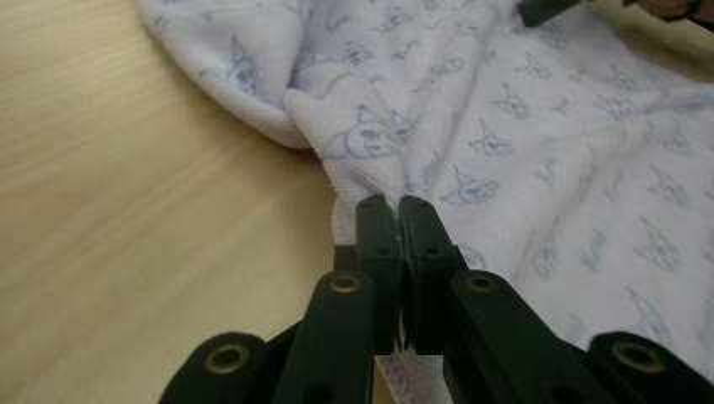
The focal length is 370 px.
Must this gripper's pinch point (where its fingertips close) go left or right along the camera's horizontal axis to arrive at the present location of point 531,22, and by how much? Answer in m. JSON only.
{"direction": "right", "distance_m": 0.117}

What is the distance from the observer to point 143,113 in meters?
0.176

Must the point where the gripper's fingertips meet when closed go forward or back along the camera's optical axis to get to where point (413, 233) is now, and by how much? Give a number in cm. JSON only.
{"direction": "back", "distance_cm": 2.6}

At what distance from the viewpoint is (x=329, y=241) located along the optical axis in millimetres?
161

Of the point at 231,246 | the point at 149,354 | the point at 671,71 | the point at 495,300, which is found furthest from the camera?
the point at 671,71

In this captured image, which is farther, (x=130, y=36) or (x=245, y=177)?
(x=130, y=36)

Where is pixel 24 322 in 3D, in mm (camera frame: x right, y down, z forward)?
(-112, 41, 123)

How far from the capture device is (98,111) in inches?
6.75

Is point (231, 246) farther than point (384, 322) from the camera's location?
Yes

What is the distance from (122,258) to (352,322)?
0.119 meters

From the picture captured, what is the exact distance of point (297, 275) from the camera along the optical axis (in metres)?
0.151

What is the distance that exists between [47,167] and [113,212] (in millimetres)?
36

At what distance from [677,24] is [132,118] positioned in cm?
48.2

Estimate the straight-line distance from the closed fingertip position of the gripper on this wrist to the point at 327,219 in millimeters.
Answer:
59

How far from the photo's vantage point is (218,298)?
5.50 inches

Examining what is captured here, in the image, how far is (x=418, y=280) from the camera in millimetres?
78

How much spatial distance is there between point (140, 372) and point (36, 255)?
2.39 inches

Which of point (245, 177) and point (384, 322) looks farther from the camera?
point (245, 177)

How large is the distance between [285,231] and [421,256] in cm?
9.4

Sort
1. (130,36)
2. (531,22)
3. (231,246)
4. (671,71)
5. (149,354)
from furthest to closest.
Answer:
(671,71) → (531,22) → (130,36) → (231,246) → (149,354)

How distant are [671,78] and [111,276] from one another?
0.412 meters

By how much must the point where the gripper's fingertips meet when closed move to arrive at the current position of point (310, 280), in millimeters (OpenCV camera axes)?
(-29, 25, 38)

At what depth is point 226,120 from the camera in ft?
0.607

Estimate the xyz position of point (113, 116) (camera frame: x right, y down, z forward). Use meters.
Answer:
(-0.115, -0.040, 0.172)

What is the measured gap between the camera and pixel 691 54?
0.336 metres

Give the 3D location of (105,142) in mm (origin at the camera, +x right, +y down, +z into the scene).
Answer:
(-114, -27, 164)

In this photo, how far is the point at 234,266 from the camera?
147mm
